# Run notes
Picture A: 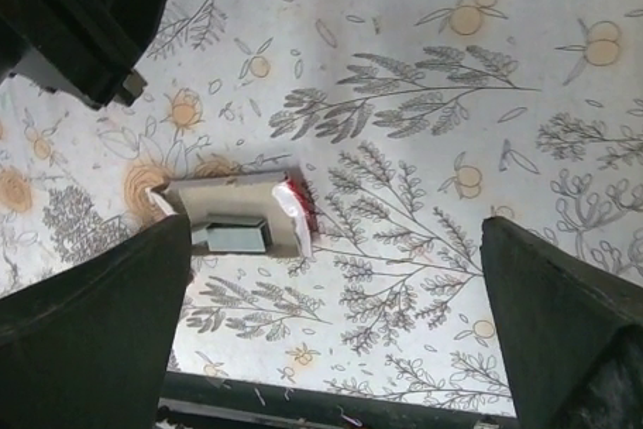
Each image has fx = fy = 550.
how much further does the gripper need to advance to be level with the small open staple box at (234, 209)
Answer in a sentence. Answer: Counting only the direction the gripper points, the small open staple box at (234, 209) is ahead of the jaw tips by 0.071m.
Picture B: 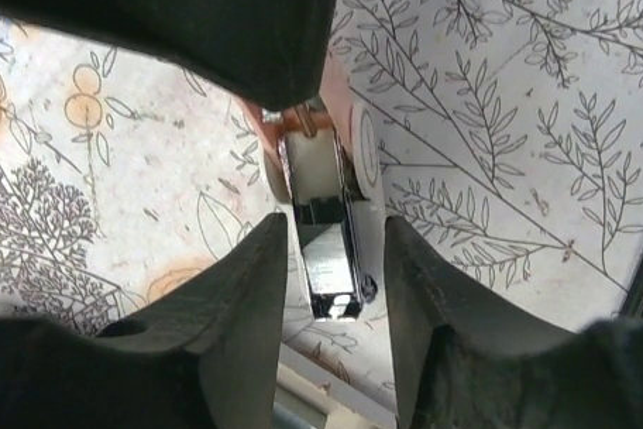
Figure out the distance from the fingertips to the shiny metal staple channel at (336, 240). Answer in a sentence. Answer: The straight-line distance between the gripper tips and the shiny metal staple channel at (336, 240) is 0.003m.
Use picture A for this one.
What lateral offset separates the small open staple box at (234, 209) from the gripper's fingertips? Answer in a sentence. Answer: The lateral shift required before the jaws line up with the small open staple box at (234, 209) is 0.049m to the left.
